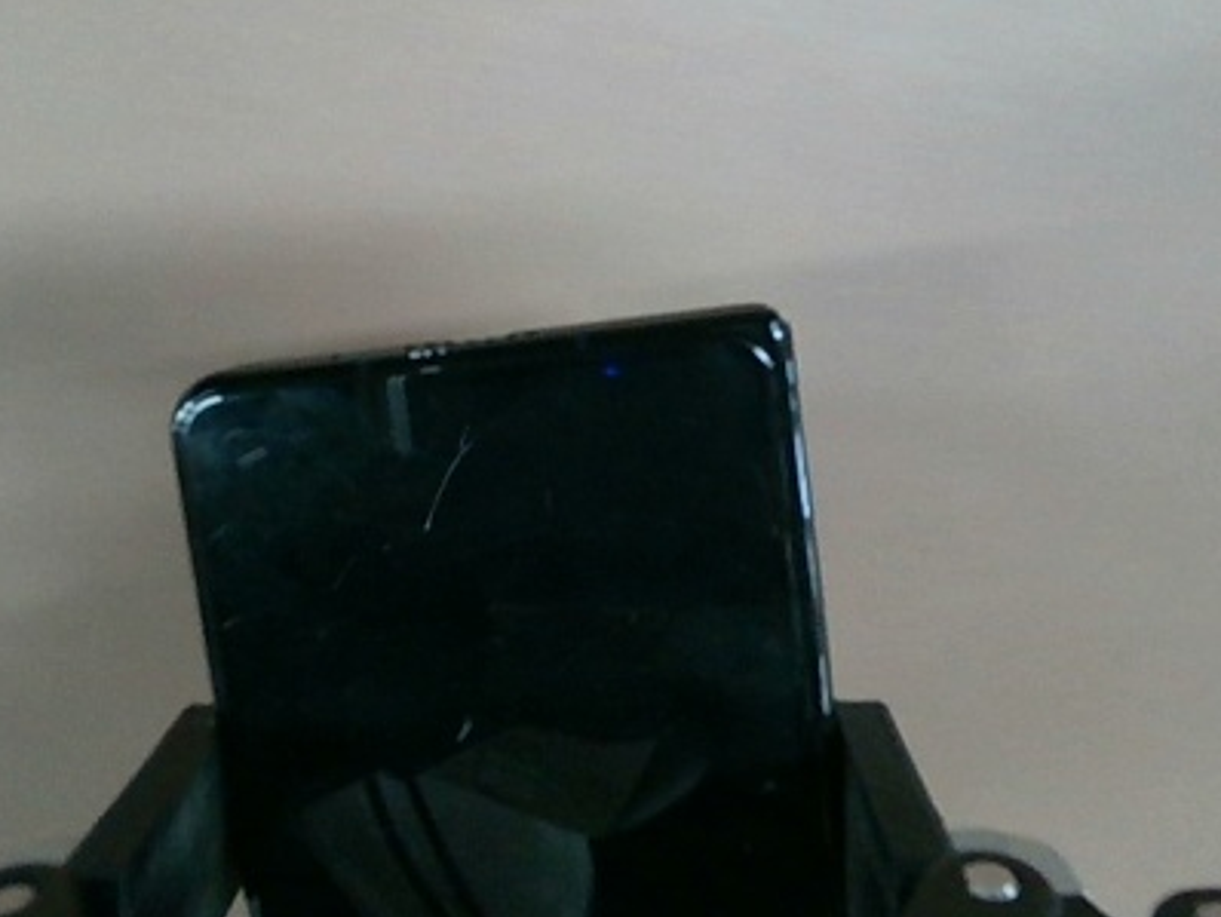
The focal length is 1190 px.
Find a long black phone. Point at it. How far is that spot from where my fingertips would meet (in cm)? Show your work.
Where the fingertips would meet: pixel (542, 741), depth ~ 16.4 cm
Long black phone: pixel (507, 571), depth ~ 13.6 cm
Forward = object depth - fingertip depth = 13.6 - 16.4 = -2.8 cm
Right of the fingertips ~ -0.2 cm
Down from the fingertips ~ -3.0 cm
Straight-line distance = sqrt(forward**2 + right**2 + down**2) = sqrt((-2.8)**2 + (-0.2)**2 + (-3.0)**2) = 4.1 cm
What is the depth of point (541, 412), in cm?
13.6
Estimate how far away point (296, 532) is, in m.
0.14
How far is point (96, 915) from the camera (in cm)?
11.4
